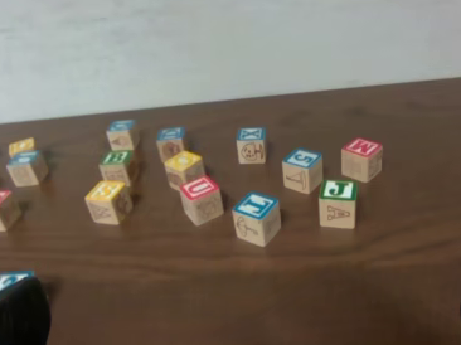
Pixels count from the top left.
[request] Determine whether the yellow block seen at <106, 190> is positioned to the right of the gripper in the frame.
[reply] No.
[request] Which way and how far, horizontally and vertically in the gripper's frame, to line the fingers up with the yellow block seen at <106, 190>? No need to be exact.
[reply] 14cm to the left, then 12cm down.
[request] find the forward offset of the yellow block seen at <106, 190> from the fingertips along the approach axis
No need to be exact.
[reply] Approx. 27cm.
